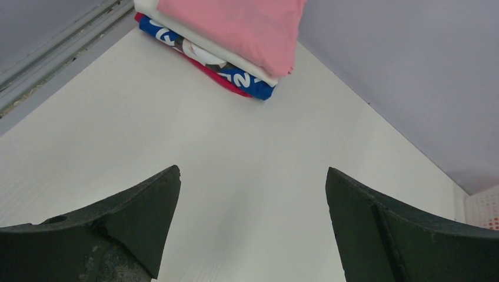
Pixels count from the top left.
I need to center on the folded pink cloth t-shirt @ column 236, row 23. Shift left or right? Left, as far as I can tell.
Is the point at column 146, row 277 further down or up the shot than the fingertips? The point at column 146, row 277 is further down in the shot.
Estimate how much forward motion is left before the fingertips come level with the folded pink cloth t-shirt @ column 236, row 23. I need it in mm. Roughly 299 millimetres ahead of the tips.
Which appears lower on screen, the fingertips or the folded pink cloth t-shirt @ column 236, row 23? In the photo, the fingertips appear lower than the folded pink cloth t-shirt @ column 236, row 23.
